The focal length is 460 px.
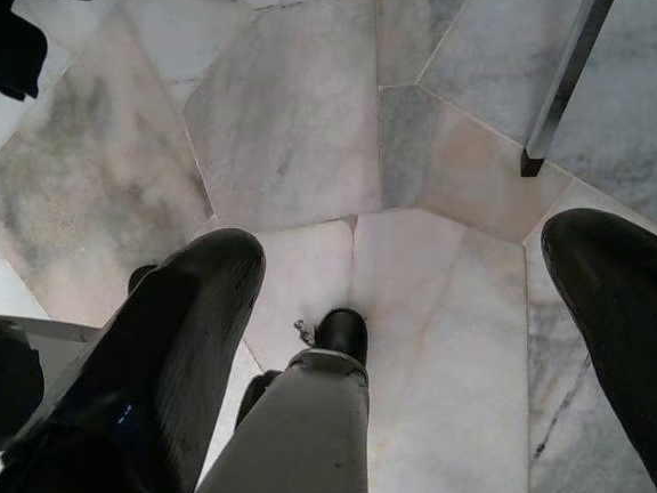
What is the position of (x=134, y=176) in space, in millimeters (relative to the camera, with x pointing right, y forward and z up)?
(-282, 678, 102)

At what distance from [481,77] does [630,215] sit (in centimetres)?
27.8

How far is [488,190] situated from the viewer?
63.6 cm

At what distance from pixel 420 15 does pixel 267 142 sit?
27.8 cm

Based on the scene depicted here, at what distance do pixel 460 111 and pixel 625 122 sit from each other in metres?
0.224

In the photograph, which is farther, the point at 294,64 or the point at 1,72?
the point at 294,64

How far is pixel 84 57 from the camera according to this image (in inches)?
26.84

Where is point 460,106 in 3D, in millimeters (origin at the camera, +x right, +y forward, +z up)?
(183, 640, 195)

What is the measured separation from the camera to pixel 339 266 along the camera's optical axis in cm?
65.2

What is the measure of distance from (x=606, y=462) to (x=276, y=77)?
2.316 ft

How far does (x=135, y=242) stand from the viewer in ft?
2.227

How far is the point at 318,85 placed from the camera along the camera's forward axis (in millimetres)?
657

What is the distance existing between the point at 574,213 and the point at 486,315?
0.569 m

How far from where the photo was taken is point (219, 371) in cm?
8.3

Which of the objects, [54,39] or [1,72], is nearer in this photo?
[1,72]

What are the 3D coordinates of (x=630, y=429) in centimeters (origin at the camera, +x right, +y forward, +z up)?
(4.9, 7.5, -3.0)

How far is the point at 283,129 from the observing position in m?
0.662

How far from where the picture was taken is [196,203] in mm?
672

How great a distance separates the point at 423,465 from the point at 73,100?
724mm

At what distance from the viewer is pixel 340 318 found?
62.6 centimetres
